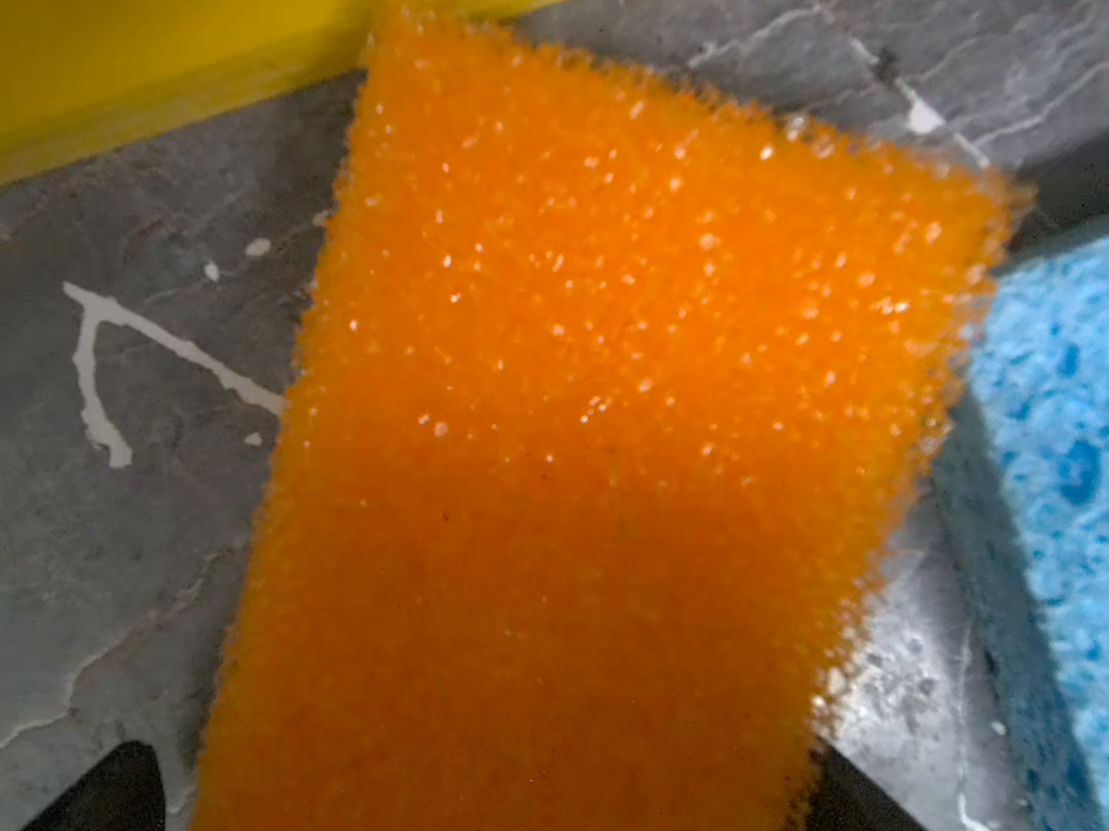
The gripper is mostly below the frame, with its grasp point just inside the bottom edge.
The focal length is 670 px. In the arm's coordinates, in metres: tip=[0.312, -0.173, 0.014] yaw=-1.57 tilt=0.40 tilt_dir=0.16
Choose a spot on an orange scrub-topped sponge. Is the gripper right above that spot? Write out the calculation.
Orange scrub-topped sponge: pixel (577, 513)
Where the gripper would land: (462, 793)
Gap right in the picture ≈ 0.014 m
Gap up in the picture ≈ 0.041 m
Picture right, in the arm's axes = (cos(yaw), sin(yaw)) = (cos(-1.57), sin(-1.57)) = (0.001, -1.000)
Picture up, in the arm's axes = (-sin(yaw), cos(yaw)) = (1.000, 0.001)
Move = gap right × picture right + gap up × picture up = 0.014 × (0.001, -1.000) + 0.041 × (1.000, 0.001) = (0.041, -0.014) m
Goal = tip + move = (0.312, -0.173) + (0.041, -0.014) = (0.353, -0.187) m
Length of the move = √(0.041² + (-0.014)²) = 0.043 m
Lined up (within 0.02 m)? 0.043 ≥ 0.02, so no
